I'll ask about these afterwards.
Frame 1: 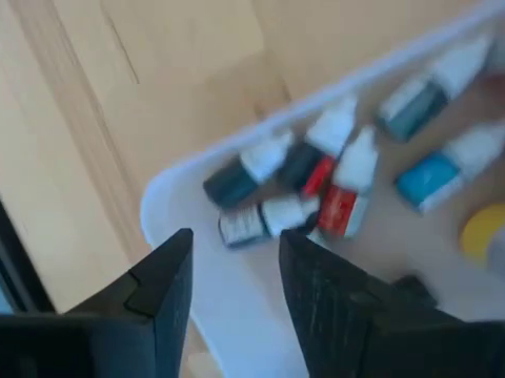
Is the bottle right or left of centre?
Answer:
right
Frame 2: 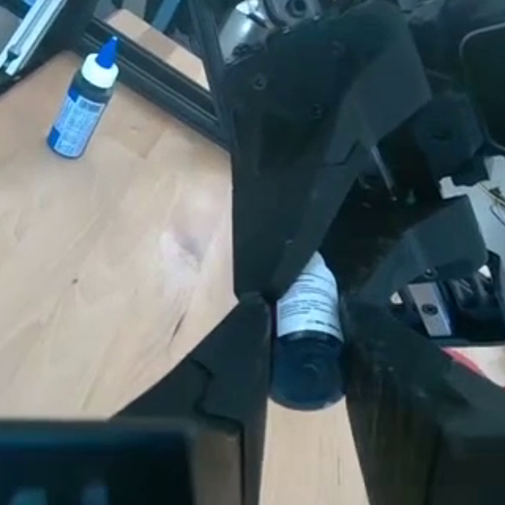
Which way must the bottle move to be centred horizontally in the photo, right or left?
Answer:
right
